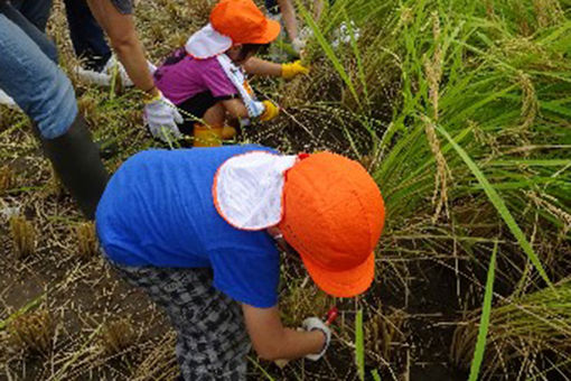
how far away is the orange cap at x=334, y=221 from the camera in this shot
about 143.1 centimeters
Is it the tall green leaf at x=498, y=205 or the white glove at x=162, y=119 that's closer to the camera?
the tall green leaf
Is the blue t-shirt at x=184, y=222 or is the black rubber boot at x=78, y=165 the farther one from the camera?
the black rubber boot
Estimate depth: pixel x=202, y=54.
about 245.5 centimeters
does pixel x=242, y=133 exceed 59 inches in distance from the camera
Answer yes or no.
yes
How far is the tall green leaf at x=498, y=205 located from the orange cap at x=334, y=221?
about 28.7 centimeters
